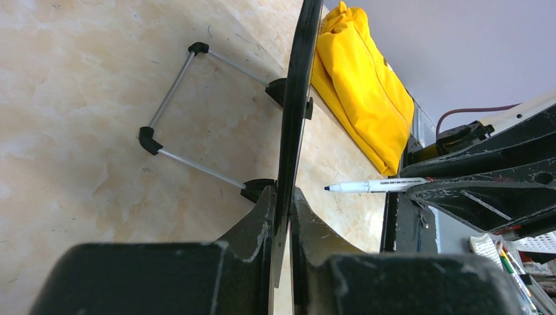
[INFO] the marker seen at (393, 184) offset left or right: 8.3 centimeters to the right
